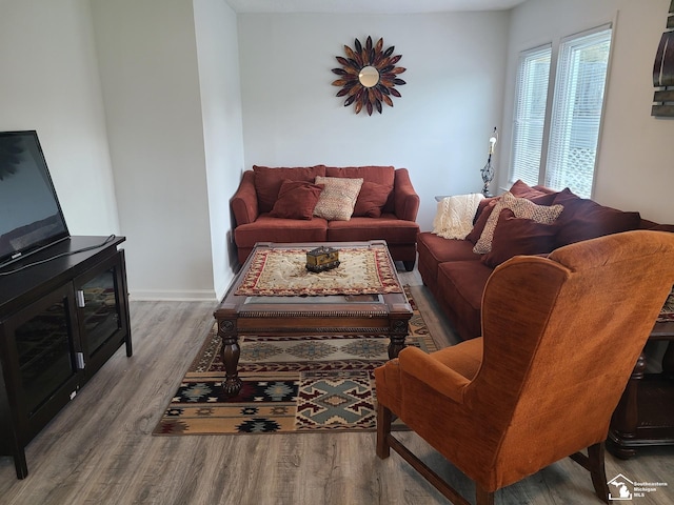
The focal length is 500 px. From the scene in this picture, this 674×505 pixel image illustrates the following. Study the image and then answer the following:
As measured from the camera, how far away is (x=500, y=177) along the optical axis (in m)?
5.43

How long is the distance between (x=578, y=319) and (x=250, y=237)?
3430 millimetres

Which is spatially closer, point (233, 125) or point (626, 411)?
point (626, 411)

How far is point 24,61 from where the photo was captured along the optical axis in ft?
9.05

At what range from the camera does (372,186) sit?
5086 millimetres

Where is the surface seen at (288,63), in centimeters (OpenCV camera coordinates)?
(-51, -195, 521)

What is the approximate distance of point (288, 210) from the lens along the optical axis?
482 cm

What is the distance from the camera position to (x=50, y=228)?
2.74 metres

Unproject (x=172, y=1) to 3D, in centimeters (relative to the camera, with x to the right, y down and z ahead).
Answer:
(-116, -177, 354)

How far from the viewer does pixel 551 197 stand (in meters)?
3.50

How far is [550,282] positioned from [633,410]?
118 centimetres

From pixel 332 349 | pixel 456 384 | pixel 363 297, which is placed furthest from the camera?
pixel 332 349

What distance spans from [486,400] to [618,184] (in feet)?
7.55

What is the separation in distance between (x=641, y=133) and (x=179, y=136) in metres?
3.09

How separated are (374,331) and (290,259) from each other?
959mm

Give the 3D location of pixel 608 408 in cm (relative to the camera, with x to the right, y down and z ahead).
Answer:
(99, 57, 183)

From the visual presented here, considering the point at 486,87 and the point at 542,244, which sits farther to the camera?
the point at 486,87

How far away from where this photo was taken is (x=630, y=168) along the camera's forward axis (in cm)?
308

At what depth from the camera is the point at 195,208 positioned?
3.93 metres

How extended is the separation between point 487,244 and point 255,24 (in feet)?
10.8

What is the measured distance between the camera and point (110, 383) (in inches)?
112

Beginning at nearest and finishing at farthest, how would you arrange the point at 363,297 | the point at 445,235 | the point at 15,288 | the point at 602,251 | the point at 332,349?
the point at 602,251, the point at 15,288, the point at 363,297, the point at 332,349, the point at 445,235

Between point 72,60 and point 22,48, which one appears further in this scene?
point 72,60
